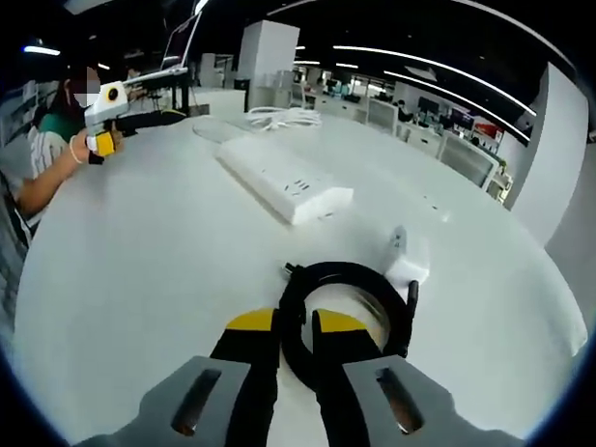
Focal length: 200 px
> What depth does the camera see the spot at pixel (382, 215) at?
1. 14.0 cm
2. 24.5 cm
2.
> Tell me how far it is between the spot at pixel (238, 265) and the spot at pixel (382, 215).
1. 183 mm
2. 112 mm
1.
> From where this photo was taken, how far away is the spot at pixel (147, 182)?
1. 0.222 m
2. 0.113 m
1.
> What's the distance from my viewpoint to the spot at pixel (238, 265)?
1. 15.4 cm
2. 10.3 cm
1.
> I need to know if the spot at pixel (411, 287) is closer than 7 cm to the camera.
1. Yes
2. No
2.
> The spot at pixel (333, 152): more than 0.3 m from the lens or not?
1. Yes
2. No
1.
